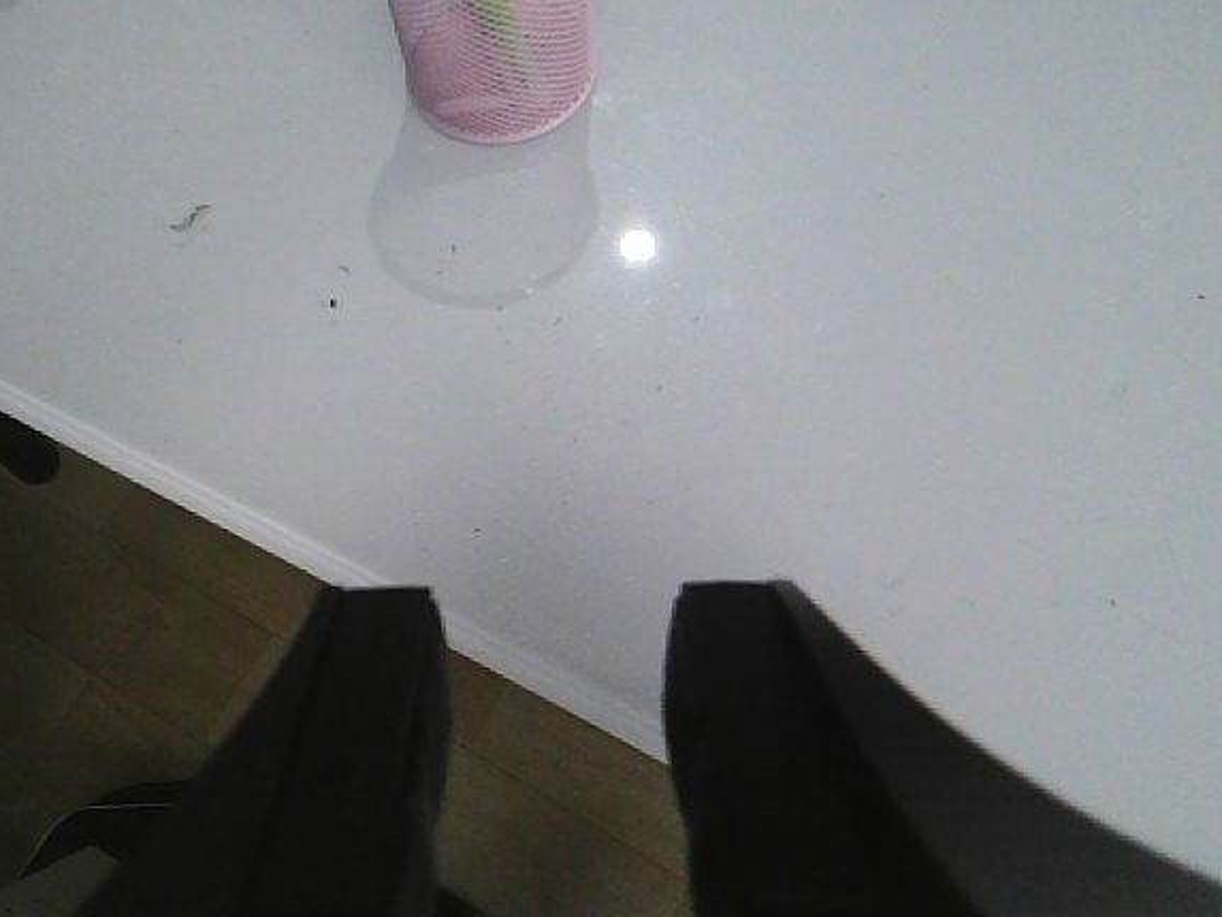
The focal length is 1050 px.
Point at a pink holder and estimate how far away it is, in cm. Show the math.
Location: (493, 22)
Edges: (394, 19), (590, 14)
Apparent size = sqrt((590 - 394)**2 + (19 - 14)**2) = 196 px
True size ~ 7.5 cm
Depth = focal length * true size / apparent size = 1050 * 7.5 / 196 = 40.2 cm
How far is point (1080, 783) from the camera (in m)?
0.316
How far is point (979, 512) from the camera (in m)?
0.355
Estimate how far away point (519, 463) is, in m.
0.373
